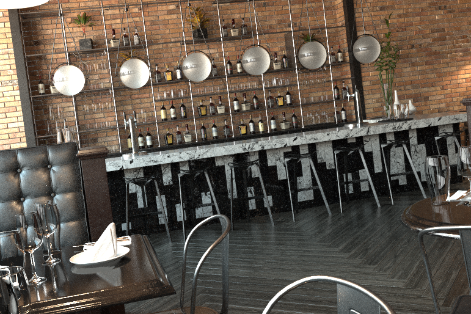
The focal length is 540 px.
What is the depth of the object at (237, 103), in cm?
835.1
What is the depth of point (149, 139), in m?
8.029
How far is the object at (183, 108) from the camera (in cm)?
817.0
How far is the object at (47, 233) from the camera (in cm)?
217.5
